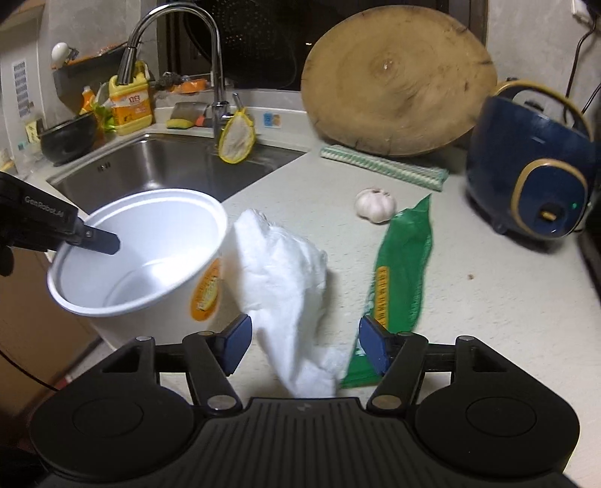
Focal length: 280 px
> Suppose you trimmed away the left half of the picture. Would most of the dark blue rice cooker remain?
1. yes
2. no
1
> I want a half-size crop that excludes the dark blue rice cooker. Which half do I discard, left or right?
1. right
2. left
1
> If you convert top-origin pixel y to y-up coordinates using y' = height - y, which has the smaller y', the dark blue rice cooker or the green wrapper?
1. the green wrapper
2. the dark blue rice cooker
1
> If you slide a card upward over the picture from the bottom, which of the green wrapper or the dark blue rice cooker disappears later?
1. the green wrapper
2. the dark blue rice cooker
2
